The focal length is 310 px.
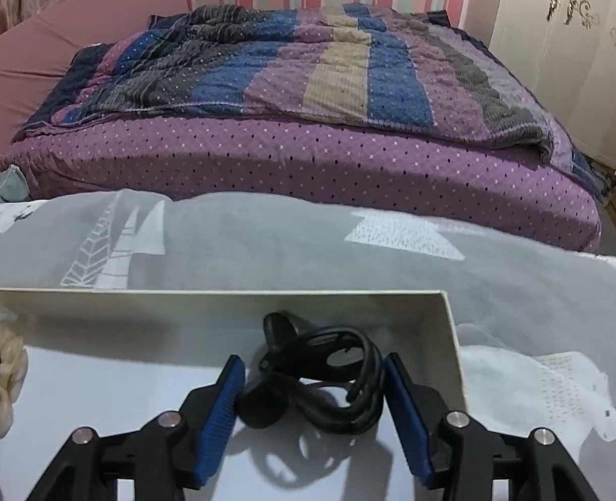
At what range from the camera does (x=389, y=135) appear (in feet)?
2.275

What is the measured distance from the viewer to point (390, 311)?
12.4cm

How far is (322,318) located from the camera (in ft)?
0.416

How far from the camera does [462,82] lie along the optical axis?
2.776 feet

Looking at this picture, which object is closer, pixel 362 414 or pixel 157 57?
pixel 362 414

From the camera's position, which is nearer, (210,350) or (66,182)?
(210,350)

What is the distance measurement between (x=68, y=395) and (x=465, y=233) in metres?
0.249

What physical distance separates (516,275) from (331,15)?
1913mm

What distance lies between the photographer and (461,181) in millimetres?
656

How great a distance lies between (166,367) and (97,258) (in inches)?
3.53

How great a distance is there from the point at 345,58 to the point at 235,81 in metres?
0.384

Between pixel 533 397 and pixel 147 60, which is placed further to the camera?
pixel 147 60

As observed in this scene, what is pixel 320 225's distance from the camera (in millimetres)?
177

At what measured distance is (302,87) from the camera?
0.745 m

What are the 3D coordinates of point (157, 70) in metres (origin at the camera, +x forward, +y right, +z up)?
(0.947, -0.571, 0.705)

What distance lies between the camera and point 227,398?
0.089 metres

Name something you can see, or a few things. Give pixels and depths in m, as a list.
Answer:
- striped quilt [311, 73]: 0.813 m

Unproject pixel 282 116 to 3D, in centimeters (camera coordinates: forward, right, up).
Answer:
(72.7, -6.4, 33.6)
